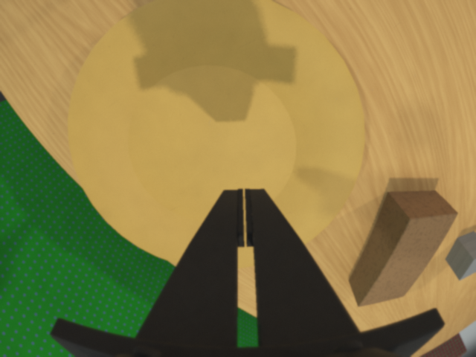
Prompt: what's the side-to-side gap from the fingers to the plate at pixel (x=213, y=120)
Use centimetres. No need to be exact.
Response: 2 centimetres left

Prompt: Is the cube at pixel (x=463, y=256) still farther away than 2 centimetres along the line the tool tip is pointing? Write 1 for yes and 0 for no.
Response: 1

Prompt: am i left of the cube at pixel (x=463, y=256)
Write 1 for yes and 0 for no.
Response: 1

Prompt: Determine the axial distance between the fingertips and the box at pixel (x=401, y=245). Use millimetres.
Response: 24 millimetres

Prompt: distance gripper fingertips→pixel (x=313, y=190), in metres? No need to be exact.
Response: 0.08 metres

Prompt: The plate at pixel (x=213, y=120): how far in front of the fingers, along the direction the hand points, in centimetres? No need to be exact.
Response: 6 centimetres

